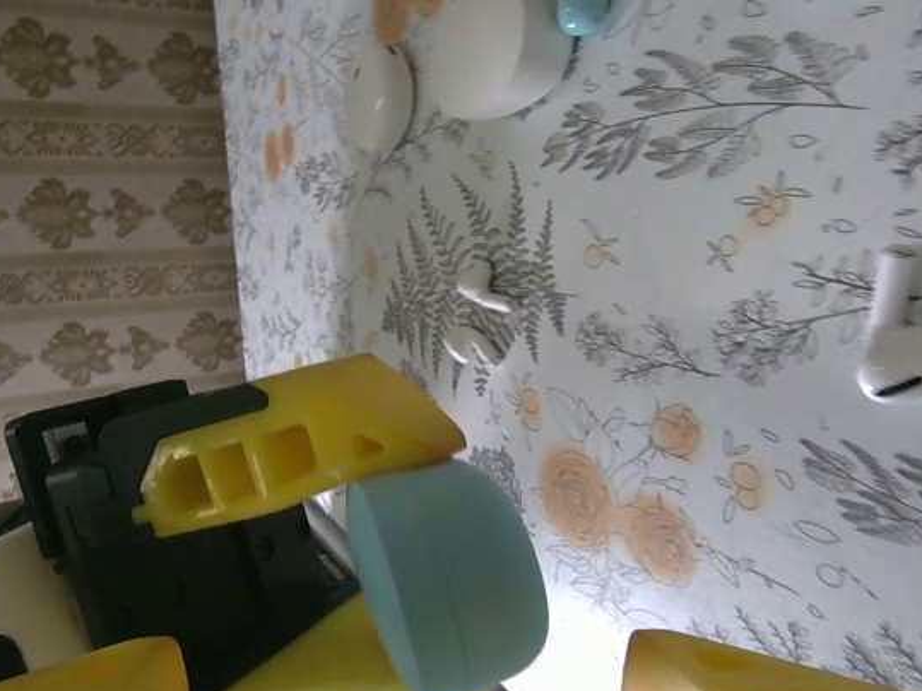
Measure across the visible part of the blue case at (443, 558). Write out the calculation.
True size ≈ 3.8 cm
Edges: (412, 471), (491, 690)
Apparent size = sqrt((491 - 412)^2 + (690 - 471)^2) = 233 px
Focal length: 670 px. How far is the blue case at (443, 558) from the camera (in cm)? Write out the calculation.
Depth = focal length * true size / apparent size = 670 * 3.8 / 233 = 10.9 cm
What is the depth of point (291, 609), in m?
0.183
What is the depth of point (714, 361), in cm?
19.1
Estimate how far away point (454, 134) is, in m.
0.293
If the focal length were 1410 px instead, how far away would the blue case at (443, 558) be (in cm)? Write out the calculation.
Depth = focal length * true size / apparent size = 1410 * 3.8 / 233 = 23.0 cm
